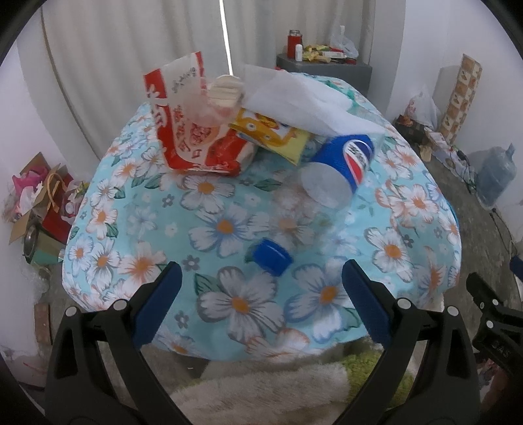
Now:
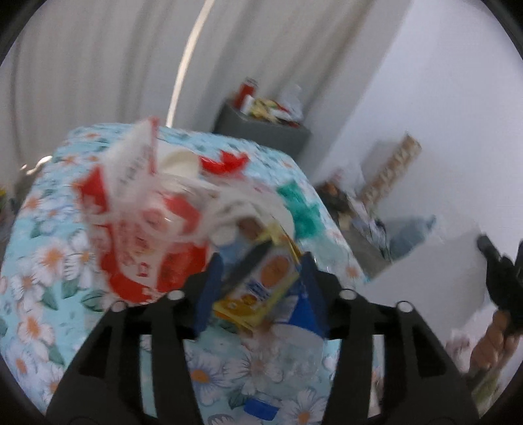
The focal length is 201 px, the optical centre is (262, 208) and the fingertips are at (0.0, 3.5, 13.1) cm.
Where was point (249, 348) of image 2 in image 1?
[280, 205]
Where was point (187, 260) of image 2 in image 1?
[231, 140]
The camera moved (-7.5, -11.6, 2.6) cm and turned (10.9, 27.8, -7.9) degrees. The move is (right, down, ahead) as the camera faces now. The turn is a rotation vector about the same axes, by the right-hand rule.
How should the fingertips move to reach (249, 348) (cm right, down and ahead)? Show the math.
Match in image 1: (280, 205)
Lens distortion: too large to triangulate
Depth ≈ 17.6 cm
Right of the camera ≈ -1.4 cm
Down from the camera ≈ 15.0 cm
From the fingertips = (right, down, depth) − fingertips = (-1.4, 15.0, 17.6) − (0.0, 3.5, 13.1) = (-1.4, 11.5, 4.5) cm
Between the fingers? no
